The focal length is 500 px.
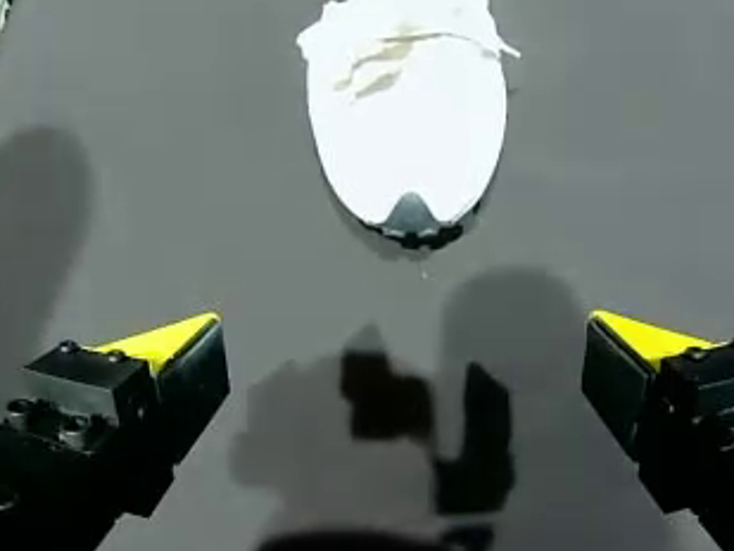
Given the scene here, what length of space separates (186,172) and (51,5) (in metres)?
0.24

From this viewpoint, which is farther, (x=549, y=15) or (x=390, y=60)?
(x=549, y=15)

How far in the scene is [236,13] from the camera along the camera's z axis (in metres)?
0.30

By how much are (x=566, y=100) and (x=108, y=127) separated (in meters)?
0.30

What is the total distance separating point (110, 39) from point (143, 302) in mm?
201

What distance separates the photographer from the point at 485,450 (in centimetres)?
24.2

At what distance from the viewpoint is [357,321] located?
0.855ft

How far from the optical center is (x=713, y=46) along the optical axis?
0.26 meters

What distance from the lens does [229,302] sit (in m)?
0.27

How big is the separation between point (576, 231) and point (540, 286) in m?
0.04

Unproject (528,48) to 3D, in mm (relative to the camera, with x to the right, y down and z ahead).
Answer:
(101, -138, 277)

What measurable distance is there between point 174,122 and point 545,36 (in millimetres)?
244

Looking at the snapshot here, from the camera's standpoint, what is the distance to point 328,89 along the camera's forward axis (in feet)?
0.76

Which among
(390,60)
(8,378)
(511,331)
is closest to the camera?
(390,60)

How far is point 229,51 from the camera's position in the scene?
0.30 metres

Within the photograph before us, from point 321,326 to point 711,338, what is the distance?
21.5 centimetres

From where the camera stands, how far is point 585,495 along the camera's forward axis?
0.23m

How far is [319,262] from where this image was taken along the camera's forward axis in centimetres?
26.8

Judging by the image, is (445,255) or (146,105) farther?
(146,105)

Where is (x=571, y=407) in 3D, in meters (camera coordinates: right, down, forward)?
(0.102, 0.073, 0.240)

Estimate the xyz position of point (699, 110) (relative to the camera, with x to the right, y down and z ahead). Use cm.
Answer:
(21.2, -9.3, 25.7)

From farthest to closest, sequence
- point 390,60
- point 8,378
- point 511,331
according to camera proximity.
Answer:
point 8,378
point 511,331
point 390,60

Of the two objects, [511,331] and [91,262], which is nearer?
[511,331]
